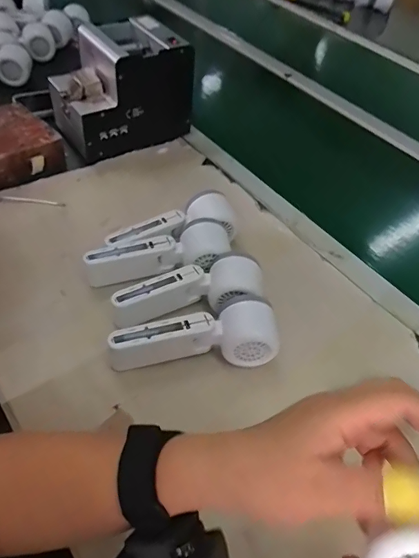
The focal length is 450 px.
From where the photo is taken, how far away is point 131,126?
648mm

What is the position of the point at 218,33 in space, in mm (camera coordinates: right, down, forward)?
(31, -888, 1622)

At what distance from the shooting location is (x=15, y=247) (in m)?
0.527

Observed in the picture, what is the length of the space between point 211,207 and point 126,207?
11.9 cm

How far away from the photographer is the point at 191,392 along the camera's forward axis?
0.442 m

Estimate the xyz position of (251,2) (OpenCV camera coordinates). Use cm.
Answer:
(14.4, -96.2, 155.9)

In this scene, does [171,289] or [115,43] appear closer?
[171,289]

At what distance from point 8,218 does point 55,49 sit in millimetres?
449

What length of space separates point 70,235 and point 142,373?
21.1 cm

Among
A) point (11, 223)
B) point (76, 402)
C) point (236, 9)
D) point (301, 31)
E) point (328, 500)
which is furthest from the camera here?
point (301, 31)

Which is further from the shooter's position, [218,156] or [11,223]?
[218,156]

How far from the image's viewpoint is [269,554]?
35.0cm

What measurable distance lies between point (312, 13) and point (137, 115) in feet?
2.711

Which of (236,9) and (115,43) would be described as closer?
(115,43)

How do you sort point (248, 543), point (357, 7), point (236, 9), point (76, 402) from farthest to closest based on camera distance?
point (236, 9), point (357, 7), point (76, 402), point (248, 543)

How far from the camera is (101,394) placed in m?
0.427

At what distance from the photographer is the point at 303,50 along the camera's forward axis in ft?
6.196

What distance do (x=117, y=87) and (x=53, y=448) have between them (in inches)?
18.72

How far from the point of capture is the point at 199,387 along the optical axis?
444mm

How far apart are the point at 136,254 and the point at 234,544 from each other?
0.976 ft

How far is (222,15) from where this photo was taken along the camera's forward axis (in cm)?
156.7

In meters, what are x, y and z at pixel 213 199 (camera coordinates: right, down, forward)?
(0.004, -0.098, 0.549)

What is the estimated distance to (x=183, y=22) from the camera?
4.965 feet
